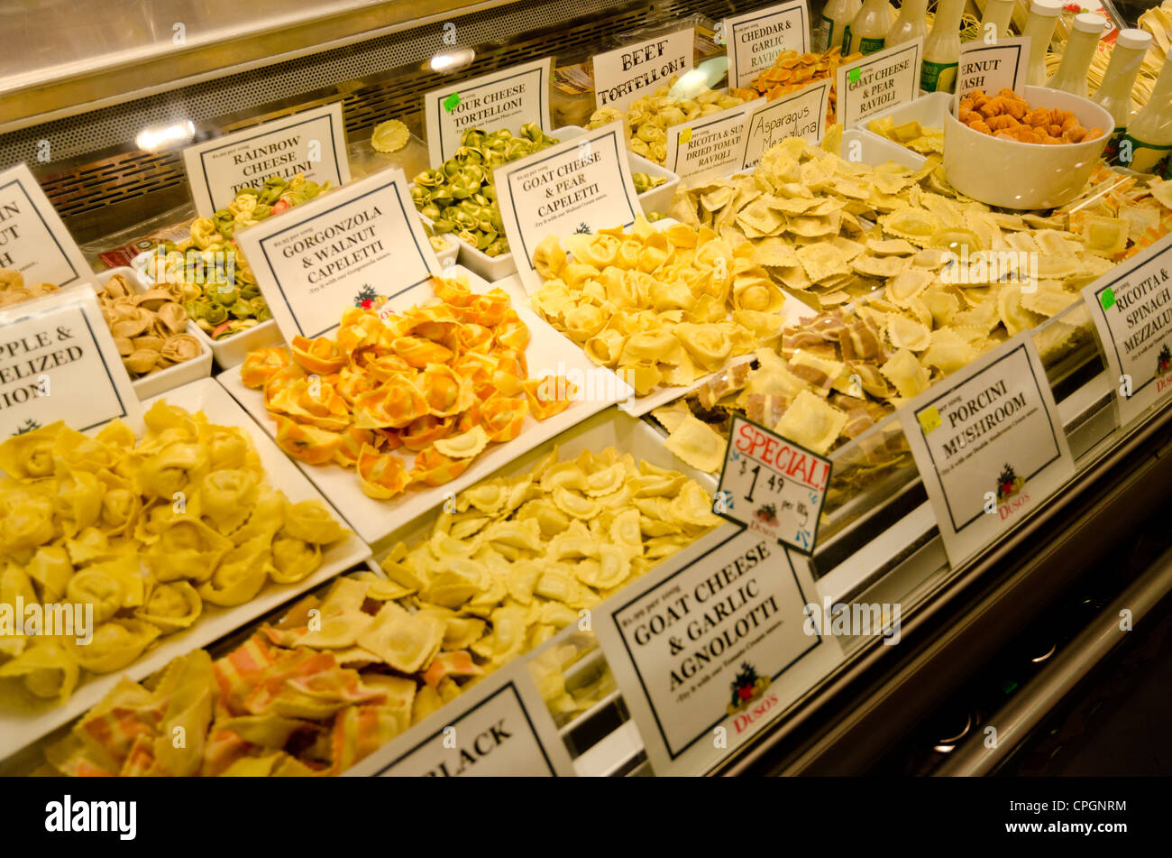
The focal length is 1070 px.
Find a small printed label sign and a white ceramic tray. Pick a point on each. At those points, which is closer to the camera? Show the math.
Small printed label sign: at (710, 647), depth ≈ 70.1 cm
White ceramic tray: at (492, 458), depth ≈ 88.6 cm
Compare the depths: 70.1 < 88.6
Closer: small printed label sign
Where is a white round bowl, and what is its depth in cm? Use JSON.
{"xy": [1024, 161], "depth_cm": 109.0}
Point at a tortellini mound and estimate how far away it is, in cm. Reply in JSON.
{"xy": [407, 391], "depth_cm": 88.1}
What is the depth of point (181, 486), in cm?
78.0
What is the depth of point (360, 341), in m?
0.914
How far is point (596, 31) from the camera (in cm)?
132.6
